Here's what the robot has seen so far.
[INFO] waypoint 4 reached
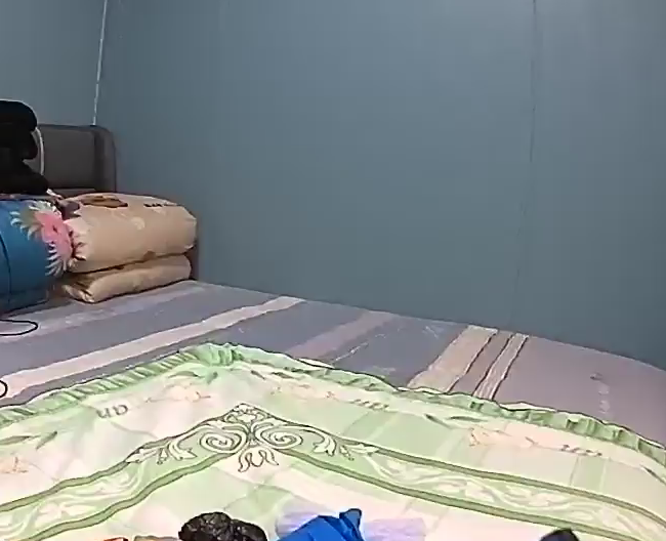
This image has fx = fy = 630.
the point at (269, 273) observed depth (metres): 2.3
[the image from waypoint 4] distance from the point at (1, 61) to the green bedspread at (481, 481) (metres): 2.3
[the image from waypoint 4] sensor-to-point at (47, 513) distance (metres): 0.6
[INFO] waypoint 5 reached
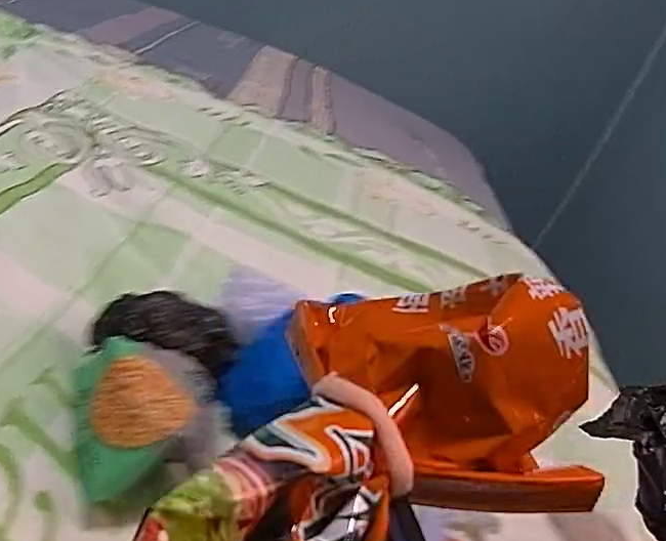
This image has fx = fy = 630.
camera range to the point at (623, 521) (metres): 0.4
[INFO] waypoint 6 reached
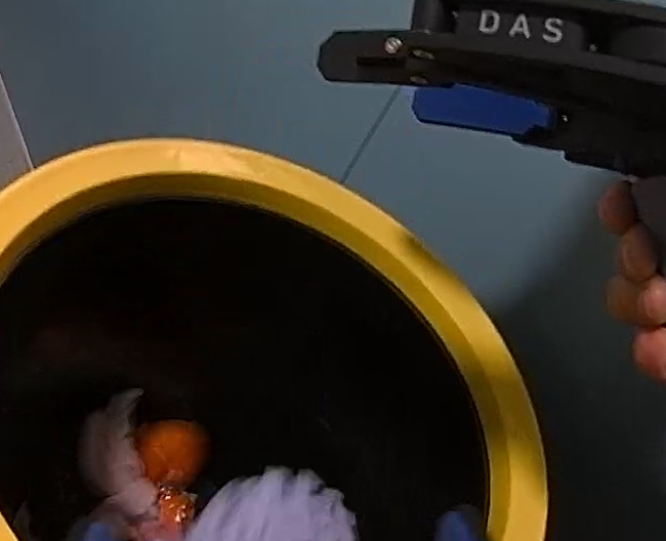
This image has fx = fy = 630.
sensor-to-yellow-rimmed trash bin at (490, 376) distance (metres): 0.3
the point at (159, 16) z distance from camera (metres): 0.6
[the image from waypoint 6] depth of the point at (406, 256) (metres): 0.3
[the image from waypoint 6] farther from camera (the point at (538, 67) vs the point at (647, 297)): point at (647, 297)
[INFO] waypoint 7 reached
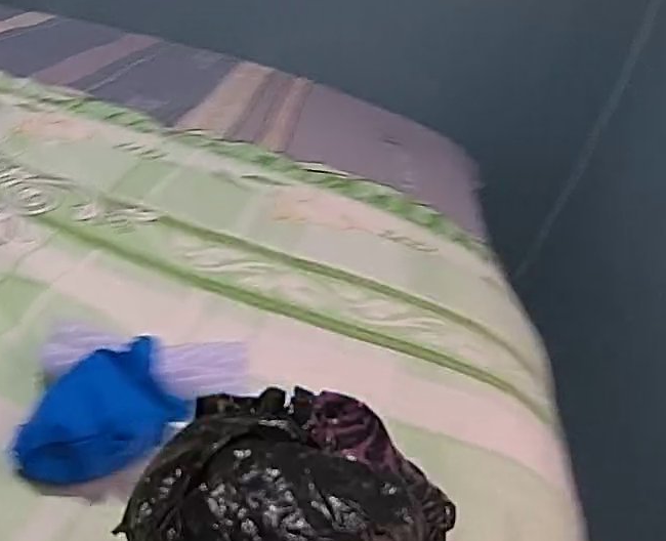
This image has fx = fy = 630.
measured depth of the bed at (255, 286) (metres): 0.6
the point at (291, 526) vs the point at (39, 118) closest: point at (291, 526)
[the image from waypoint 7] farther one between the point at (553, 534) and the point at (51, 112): point at (51, 112)
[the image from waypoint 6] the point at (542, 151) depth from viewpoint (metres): 0.3
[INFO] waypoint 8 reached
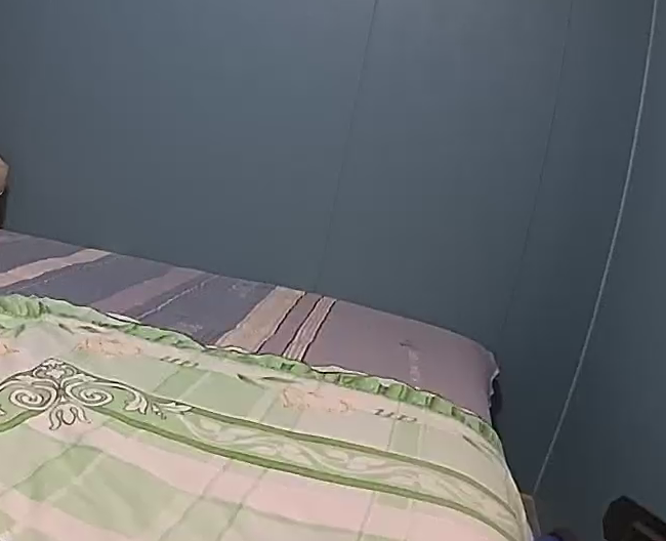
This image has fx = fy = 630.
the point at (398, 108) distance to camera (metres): 1.9
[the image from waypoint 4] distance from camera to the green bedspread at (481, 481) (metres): 0.7
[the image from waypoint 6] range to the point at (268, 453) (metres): 0.4
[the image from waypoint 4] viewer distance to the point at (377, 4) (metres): 2.0
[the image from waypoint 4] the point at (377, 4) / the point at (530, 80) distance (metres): 0.6
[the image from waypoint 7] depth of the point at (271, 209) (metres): 0.7
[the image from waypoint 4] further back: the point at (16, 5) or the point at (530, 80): point at (16, 5)
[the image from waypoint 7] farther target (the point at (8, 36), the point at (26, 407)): point at (8, 36)
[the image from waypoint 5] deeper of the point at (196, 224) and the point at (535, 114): point at (535, 114)
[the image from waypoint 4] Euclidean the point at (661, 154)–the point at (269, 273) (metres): 1.4
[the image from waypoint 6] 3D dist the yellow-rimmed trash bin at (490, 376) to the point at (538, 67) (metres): 0.2
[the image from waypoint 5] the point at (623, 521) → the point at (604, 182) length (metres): 1.4
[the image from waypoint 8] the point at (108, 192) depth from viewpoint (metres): 2.1
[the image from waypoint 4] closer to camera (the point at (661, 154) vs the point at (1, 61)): point at (661, 154)
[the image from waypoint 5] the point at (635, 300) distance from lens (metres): 1.3
